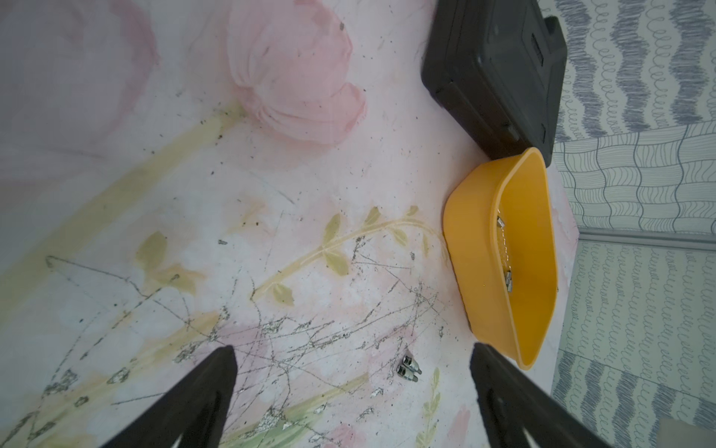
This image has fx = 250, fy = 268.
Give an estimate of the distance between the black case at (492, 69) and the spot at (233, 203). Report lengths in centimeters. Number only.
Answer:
24.2
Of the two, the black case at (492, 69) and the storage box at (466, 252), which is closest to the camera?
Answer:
black case
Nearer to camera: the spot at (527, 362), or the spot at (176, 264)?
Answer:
spot at (176, 264)
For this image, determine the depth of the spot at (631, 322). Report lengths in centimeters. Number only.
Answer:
64.9
